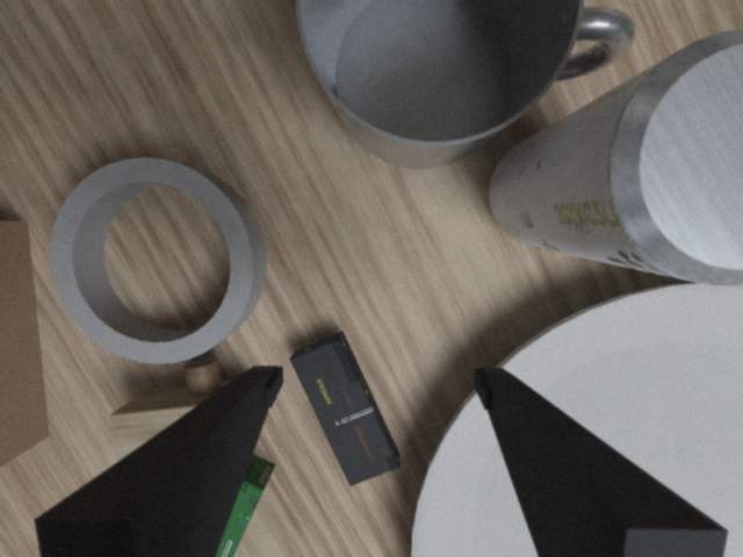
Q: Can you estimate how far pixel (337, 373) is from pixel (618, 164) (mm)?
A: 163 mm
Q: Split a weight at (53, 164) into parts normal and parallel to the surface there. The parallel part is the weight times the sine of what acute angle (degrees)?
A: 0°
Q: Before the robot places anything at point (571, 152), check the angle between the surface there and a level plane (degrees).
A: 90°
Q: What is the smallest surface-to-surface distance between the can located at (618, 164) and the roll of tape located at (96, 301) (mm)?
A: 114 mm
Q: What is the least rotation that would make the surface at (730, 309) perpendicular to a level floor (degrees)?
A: 65°
